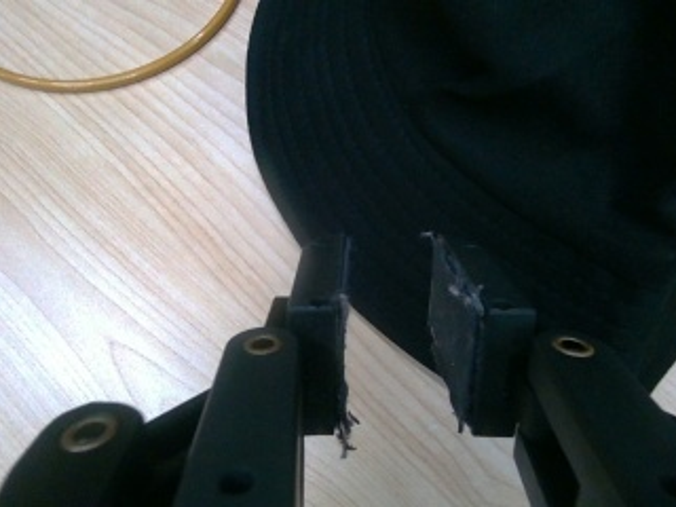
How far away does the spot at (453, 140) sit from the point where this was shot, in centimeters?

That's 18 centimeters.

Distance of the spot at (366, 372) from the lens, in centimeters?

The camera is 18 centimeters from the spot at (366, 372).

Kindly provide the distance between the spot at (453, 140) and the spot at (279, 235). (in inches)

Somewhere around 3 inches.

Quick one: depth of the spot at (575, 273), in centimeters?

Somewhere near 18 centimeters.

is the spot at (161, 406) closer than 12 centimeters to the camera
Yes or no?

no

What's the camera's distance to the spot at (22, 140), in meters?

Close to 0.21 meters.

